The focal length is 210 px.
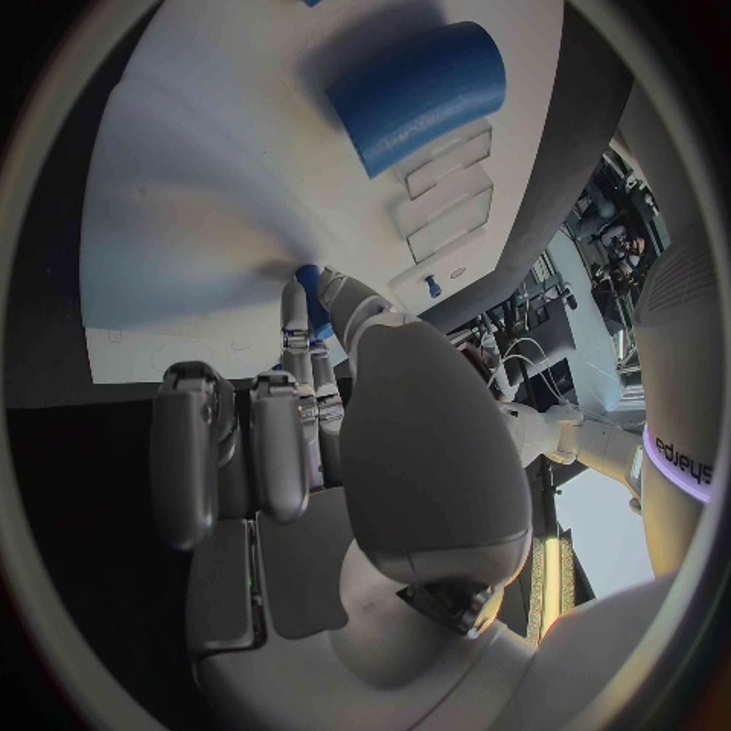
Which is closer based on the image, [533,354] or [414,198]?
[414,198]

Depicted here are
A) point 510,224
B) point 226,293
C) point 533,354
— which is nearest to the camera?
point 226,293

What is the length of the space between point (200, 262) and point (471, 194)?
0.169 meters

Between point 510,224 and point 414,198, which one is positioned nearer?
point 414,198

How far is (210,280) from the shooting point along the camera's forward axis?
0.106 meters

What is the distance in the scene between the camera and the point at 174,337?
0.127 meters

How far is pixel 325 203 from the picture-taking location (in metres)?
0.101

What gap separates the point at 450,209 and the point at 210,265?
5.98 inches

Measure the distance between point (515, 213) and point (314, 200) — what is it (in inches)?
8.43

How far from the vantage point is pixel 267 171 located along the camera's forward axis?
71 mm

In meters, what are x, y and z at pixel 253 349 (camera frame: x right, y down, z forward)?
(-0.118, -0.014, 0.211)

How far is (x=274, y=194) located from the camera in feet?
0.272

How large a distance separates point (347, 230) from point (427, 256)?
66 millimetres

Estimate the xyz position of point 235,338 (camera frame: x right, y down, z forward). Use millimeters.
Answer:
(-120, -20, 176)

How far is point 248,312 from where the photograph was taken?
0.155 meters

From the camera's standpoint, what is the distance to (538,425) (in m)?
0.317

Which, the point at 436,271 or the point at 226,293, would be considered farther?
the point at 436,271

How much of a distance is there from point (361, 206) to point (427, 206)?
0.040 meters

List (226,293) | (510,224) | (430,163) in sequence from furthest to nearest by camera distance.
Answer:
(510,224)
(226,293)
(430,163)

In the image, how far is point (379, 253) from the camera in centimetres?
15.9

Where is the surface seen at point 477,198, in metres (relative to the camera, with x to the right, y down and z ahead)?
(0.078, -0.088, 0.106)

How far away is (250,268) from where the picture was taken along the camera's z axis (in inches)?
4.59

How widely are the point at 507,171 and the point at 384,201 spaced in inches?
4.25
